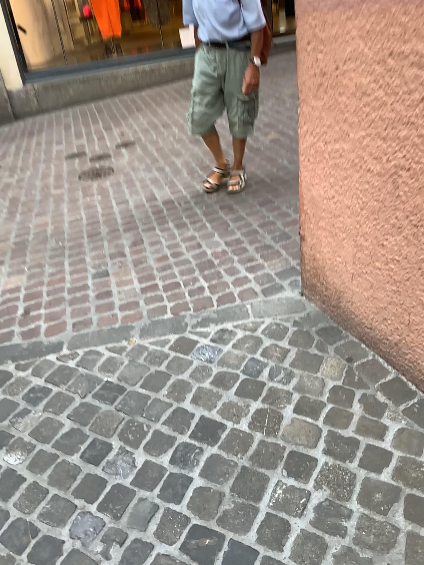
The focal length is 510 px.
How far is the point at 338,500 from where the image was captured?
1.41 metres

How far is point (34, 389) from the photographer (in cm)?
198

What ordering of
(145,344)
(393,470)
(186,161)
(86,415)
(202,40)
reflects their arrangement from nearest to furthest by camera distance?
1. (393,470)
2. (86,415)
3. (145,344)
4. (202,40)
5. (186,161)

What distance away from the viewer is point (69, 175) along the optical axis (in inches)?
180

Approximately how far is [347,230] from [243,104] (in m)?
1.55

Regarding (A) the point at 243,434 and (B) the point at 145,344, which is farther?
(B) the point at 145,344

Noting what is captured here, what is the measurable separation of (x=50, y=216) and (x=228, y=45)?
1747 mm

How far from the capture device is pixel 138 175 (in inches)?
164

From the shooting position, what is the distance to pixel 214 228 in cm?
298

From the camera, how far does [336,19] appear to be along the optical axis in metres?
1.47

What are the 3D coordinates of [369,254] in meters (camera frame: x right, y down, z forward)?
(0.52, -0.09, 1.68)

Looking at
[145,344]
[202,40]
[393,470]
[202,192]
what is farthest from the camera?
[202,192]

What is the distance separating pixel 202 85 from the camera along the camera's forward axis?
2998mm

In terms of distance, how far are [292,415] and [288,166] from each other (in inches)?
93.1

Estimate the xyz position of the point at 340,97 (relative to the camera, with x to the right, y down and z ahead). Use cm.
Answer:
(40, -58, 156)

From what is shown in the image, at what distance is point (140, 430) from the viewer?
173 centimetres

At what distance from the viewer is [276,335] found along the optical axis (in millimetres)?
2028

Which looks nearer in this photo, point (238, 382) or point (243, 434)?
point (243, 434)

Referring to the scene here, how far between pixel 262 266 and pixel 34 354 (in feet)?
3.69

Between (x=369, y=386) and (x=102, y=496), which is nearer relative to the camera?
(x=102, y=496)

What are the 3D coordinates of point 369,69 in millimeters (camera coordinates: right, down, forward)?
(442, -601, 1412)

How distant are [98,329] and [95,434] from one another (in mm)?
612

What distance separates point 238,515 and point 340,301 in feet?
2.88
